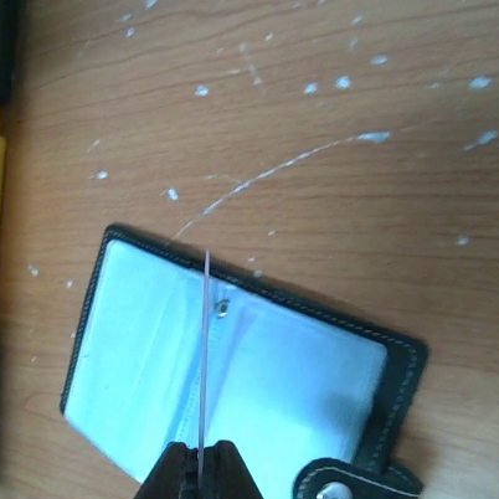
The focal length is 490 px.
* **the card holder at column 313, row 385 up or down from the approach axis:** down
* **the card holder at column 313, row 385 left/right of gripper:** right
